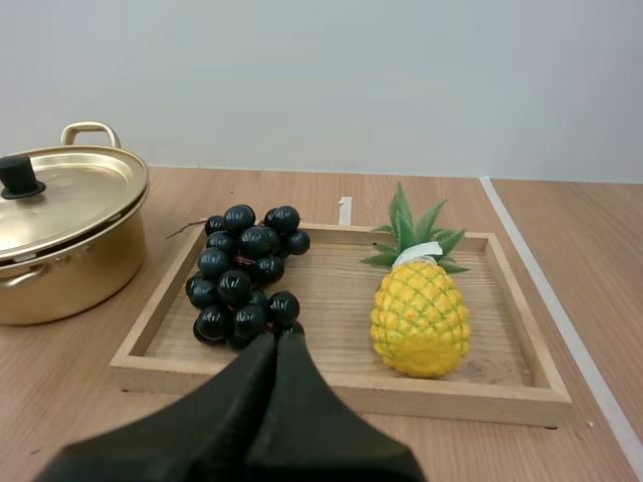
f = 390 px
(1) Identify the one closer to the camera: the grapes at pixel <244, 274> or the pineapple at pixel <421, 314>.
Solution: pineapple
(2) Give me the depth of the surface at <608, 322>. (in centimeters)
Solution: 28.4
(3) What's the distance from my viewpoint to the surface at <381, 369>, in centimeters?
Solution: 24.3
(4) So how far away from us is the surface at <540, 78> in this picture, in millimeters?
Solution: 398
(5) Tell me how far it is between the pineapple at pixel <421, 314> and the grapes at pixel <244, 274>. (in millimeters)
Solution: 107
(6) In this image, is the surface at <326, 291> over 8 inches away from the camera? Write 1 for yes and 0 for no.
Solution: 1
